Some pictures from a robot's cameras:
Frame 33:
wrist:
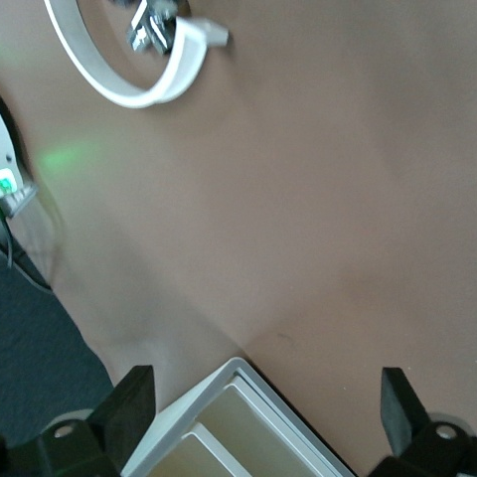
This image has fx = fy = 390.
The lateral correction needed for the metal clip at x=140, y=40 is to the left.
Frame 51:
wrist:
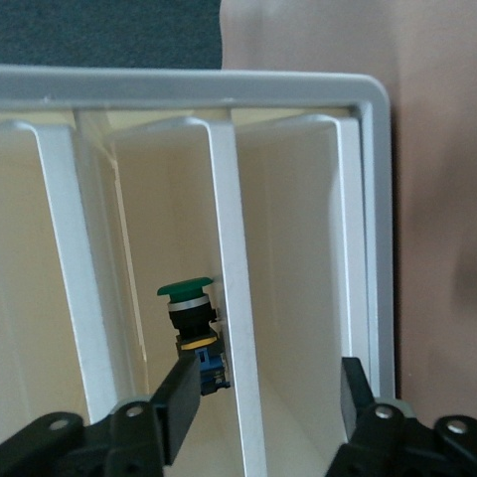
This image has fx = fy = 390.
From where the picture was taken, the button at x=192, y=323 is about 10 inches away.
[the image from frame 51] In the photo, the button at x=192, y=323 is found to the left of the gripper.
